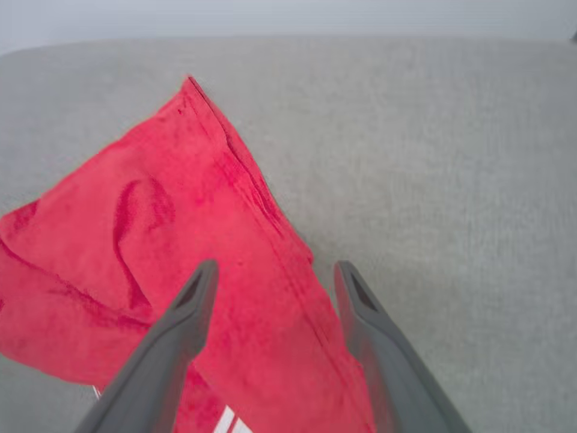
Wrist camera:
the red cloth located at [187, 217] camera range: 27.2 cm
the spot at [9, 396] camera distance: 25.2 cm
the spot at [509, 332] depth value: 20.4 cm
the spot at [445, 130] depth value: 27.3 cm
